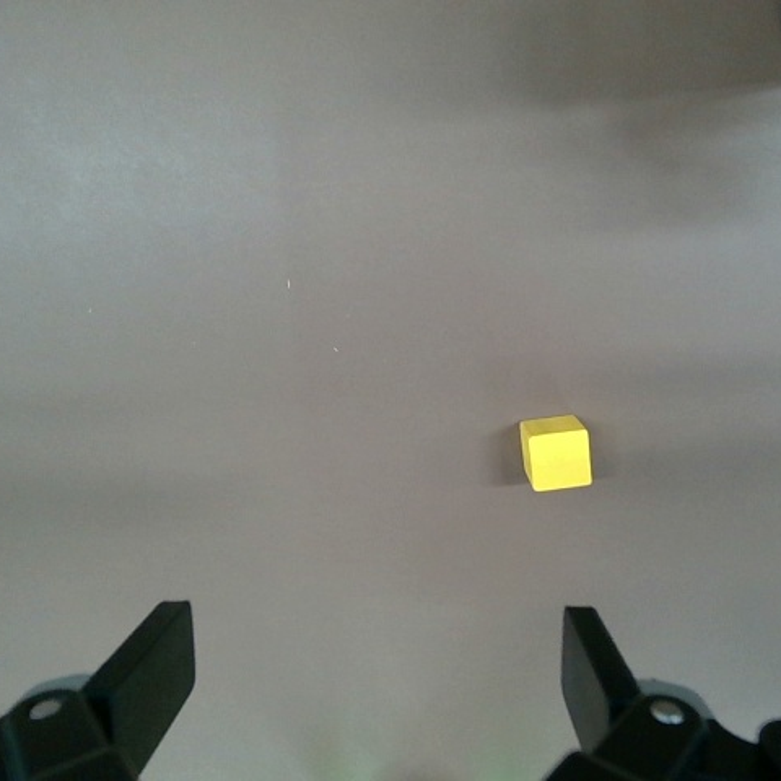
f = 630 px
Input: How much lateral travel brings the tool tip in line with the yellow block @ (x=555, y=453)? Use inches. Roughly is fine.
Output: Right 5 in
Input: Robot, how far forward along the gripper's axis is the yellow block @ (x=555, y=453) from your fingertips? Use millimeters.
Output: 351 mm
